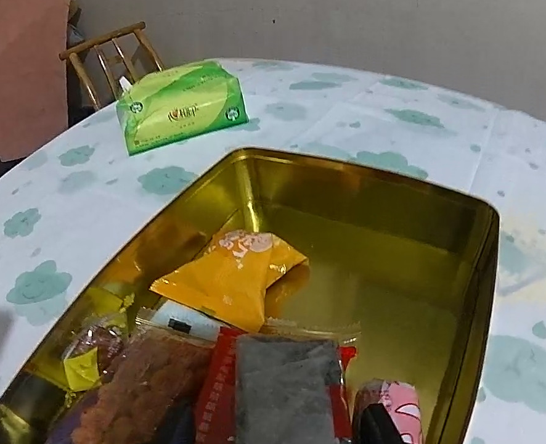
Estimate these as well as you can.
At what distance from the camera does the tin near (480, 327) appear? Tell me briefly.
Its depth is about 5.5 inches.
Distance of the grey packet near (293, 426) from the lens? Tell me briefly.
The camera is 3.8 inches from the grey packet near (293, 426).
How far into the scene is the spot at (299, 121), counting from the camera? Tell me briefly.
About 16.0 inches.
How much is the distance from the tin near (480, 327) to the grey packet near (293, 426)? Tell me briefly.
About 3.8 inches apart.
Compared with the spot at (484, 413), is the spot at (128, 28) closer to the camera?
no
